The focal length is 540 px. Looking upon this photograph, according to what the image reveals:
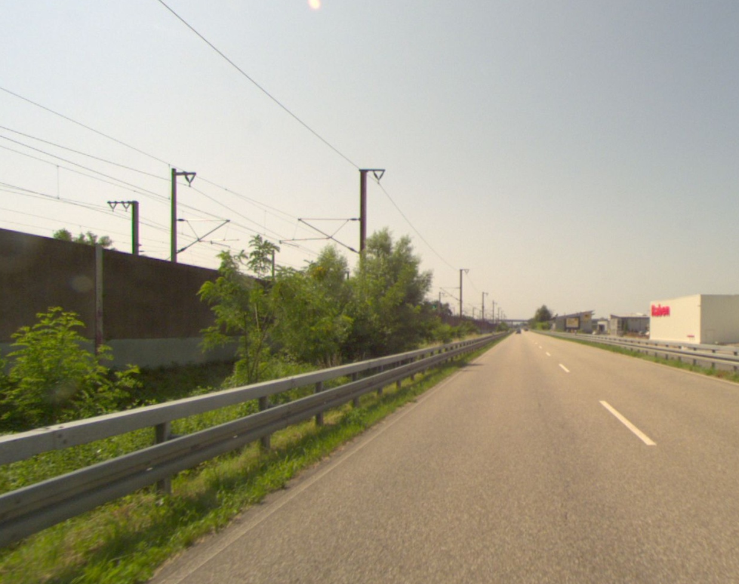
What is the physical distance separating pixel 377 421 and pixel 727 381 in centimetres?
1035

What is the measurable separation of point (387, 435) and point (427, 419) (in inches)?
58.4

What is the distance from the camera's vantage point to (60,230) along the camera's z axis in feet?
198

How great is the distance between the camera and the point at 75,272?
1457 centimetres

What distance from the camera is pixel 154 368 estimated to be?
16960mm

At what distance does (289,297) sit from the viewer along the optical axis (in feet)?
45.9

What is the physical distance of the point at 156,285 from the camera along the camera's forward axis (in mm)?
17194

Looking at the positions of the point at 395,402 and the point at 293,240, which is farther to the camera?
the point at 293,240

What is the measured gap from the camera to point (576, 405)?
34.4ft

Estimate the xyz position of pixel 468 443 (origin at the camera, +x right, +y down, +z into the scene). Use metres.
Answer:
(1.48, 2.22, 7.78)

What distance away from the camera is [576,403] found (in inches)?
419

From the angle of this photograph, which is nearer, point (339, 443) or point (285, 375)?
point (339, 443)

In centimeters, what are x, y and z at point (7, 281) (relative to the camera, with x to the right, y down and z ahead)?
(-674, -12, 1303)

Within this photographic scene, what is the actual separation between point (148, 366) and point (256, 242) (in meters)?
4.91

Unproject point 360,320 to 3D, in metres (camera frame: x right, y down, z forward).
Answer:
(-0.10, 1.04, 20.19)

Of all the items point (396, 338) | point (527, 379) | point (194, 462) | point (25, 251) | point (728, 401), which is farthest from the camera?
point (396, 338)

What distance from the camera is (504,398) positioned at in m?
12.4

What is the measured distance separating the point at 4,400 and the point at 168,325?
752cm

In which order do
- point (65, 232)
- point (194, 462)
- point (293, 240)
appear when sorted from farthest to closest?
point (65, 232) > point (293, 240) > point (194, 462)

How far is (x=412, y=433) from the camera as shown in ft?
29.1

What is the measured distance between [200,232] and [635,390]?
35.7m

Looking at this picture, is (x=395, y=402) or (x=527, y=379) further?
(x=527, y=379)

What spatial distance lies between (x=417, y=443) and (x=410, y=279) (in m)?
14.3
